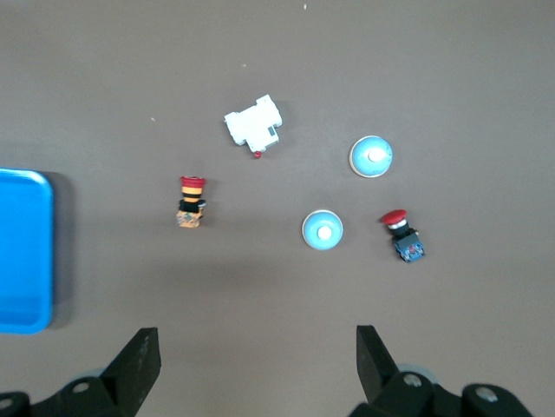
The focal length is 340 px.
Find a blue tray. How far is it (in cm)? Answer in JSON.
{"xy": [26, 191], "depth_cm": 54.2}
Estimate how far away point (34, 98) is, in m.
0.531
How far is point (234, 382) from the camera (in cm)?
56.9
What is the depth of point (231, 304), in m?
0.555
